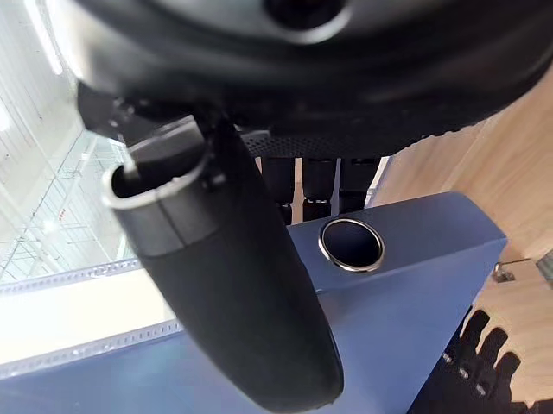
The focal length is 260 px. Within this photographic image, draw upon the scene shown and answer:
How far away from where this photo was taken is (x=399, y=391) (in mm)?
168

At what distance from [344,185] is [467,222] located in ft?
0.19

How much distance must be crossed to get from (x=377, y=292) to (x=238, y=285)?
0.07 meters

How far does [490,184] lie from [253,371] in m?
0.87

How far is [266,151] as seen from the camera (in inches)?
3.31

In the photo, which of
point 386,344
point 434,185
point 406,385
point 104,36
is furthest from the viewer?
point 434,185

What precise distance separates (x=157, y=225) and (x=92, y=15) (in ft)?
0.11

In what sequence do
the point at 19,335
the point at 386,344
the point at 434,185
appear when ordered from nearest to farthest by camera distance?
the point at 19,335 < the point at 386,344 < the point at 434,185

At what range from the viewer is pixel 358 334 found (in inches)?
4.51

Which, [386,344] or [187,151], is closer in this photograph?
[187,151]

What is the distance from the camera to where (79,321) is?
9.7 centimetres

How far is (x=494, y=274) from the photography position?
604mm

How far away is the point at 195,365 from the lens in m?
0.10

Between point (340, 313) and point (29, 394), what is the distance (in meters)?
0.13

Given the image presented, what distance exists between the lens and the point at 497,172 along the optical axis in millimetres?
700

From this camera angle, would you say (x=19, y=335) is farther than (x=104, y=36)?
Yes

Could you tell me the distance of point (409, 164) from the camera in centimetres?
46.5

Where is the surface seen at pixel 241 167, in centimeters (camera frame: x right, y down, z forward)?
(-0.9, -0.9, 5.8)

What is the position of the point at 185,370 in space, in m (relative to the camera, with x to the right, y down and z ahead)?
(-0.039, 0.063, 0.102)

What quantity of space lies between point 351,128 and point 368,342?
0.10 meters

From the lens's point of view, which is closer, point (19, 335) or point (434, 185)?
point (19, 335)

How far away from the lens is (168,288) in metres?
0.06

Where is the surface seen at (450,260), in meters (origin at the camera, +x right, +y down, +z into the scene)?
(0.069, 0.021, 0.108)
